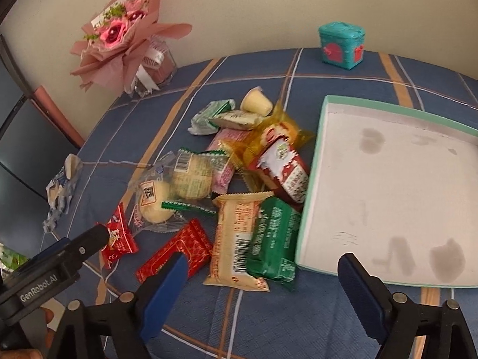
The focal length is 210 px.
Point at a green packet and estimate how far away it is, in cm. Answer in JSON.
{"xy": [275, 238], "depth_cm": 17.9}
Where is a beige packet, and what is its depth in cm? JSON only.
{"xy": [237, 238], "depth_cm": 19.3}
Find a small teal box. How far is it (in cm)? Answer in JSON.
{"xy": [341, 46], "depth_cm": 30.0}
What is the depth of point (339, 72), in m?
0.334
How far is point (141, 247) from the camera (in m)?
0.249
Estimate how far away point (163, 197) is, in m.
0.234
